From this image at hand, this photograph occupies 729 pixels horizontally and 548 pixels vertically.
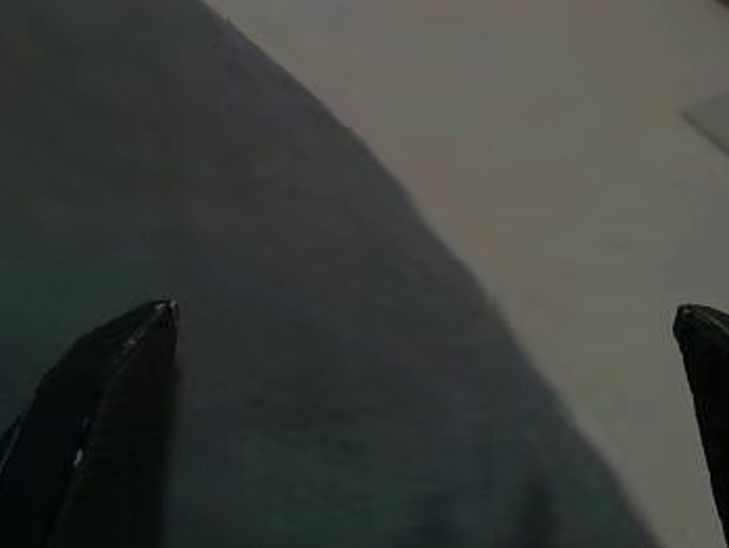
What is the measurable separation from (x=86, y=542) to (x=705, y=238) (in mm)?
309

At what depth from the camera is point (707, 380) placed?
10.7 centimetres

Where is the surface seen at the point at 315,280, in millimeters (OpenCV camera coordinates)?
(-10, 1, 172)

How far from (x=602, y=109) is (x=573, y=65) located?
4.0 centimetres

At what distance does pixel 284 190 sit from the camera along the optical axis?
178mm

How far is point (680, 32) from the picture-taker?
47.2 cm

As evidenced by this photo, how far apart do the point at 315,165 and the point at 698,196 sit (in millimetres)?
233

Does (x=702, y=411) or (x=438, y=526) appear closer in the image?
(x=702, y=411)

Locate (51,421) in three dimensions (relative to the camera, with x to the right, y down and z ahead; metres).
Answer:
(-0.030, 0.014, 0.082)

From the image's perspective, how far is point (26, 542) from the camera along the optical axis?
0.229 feet

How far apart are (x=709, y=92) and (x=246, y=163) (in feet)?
1.06

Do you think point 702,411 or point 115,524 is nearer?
point 115,524

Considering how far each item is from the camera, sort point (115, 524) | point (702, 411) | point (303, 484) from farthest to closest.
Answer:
1. point (303, 484)
2. point (702, 411)
3. point (115, 524)

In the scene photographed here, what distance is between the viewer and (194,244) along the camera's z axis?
0.17 m

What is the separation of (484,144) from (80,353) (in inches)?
11.44

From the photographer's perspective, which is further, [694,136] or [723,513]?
[694,136]

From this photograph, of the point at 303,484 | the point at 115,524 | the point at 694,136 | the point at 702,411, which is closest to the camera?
the point at 115,524

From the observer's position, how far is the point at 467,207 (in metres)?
0.33

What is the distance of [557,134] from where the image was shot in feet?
1.24

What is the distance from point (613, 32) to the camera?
0.46 metres

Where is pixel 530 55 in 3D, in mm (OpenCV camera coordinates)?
(86, -113, 429)

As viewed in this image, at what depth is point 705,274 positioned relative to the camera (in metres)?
0.32

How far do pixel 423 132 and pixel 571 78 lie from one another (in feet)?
0.34
